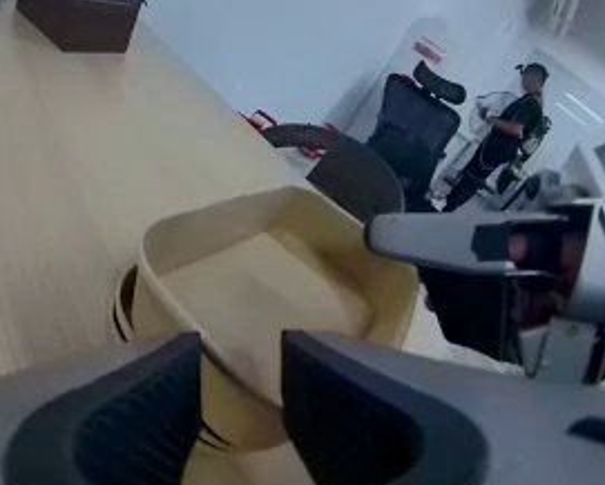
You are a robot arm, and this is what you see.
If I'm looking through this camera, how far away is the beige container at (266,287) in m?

0.190

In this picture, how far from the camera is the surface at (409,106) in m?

1.812

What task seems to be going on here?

Gripping and handling an open container

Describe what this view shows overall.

A tilted view shows gripper jaws holding the rim of an open beige container at a light wooden table, with another gripper or robot arm reaching in from the right. A dark box sits at the far end of the table. Behind it are a dark office chair, a person in dark clothes and pale walls.

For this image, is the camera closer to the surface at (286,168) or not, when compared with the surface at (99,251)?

no

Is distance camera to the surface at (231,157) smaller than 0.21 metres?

no

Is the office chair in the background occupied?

No, it's empty.

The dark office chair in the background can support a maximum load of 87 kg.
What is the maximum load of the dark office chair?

87 kg

